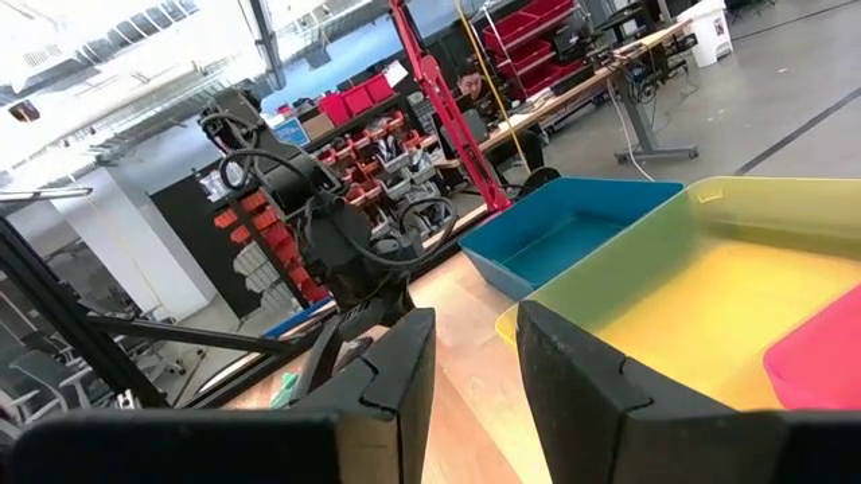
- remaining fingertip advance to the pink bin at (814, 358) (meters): 0.085
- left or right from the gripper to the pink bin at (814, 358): right
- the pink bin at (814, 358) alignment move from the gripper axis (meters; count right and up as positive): 0.180, -0.073
